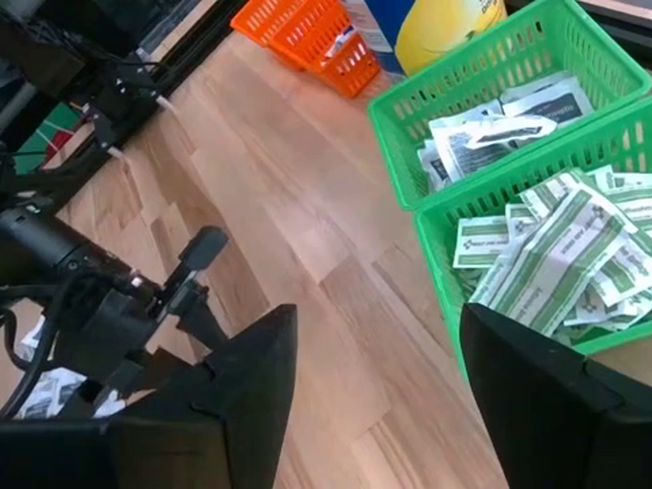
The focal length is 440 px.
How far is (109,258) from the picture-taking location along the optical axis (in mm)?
341

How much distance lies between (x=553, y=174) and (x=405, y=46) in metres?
0.144

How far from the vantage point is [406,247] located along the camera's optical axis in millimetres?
330

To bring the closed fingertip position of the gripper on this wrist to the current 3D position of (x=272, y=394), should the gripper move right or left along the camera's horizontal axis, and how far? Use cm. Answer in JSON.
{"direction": "left", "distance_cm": 2.5}

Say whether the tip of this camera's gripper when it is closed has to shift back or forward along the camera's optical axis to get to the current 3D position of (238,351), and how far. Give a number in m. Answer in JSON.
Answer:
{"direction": "back", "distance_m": 0.030}

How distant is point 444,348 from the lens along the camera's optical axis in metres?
0.281

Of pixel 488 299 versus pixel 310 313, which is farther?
pixel 310 313

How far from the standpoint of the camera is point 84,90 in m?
0.641

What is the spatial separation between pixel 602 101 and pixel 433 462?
0.251 m

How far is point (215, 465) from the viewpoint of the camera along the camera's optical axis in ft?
0.183

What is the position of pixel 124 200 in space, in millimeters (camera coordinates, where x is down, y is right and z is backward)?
(-60, -274, -608)

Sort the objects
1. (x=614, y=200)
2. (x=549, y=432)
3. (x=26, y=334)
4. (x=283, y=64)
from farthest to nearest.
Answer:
(x=26, y=334) > (x=283, y=64) > (x=614, y=200) > (x=549, y=432)

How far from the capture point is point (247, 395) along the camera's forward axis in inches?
2.64

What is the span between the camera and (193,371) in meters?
0.072

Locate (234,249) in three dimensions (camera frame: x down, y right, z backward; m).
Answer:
(0.005, -0.090, -0.438)

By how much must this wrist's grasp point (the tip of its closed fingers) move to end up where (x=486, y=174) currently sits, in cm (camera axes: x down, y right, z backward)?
(-5.9, 7.9, -14.5)

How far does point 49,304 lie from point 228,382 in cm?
27.3

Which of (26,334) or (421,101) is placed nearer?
(421,101)

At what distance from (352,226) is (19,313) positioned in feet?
1.725

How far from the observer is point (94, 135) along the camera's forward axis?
71.4 cm

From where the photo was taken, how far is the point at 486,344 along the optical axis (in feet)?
0.290

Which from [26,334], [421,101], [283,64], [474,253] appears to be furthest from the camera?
[26,334]

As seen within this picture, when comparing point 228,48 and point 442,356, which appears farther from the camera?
point 228,48

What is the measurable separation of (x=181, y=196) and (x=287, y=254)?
0.208 meters

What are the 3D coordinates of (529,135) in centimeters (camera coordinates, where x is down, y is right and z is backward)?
(-6.7, 12.4, -26.3)

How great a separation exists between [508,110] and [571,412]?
285 millimetres

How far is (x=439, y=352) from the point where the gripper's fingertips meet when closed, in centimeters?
18.9
